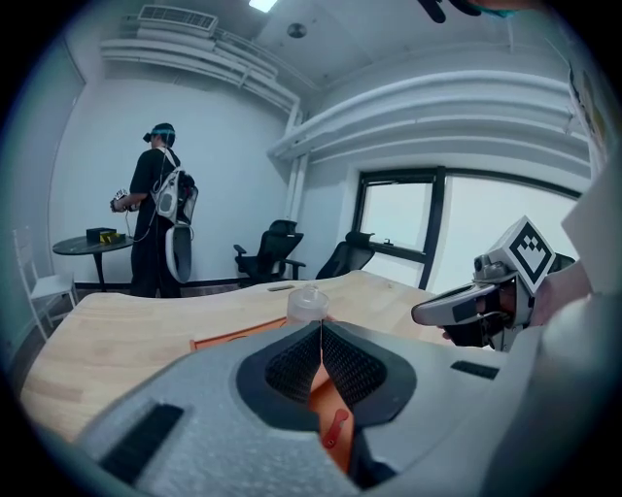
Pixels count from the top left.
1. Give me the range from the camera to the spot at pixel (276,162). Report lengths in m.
I'd say 2.01 meters.
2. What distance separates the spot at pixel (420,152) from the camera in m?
Roughly 0.97 meters from the viewpoint.
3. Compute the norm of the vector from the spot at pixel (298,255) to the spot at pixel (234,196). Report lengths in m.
My estimate is 1.20 meters.
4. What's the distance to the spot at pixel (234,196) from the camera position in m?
1.73 meters from the camera.
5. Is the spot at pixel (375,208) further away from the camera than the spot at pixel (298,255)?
no
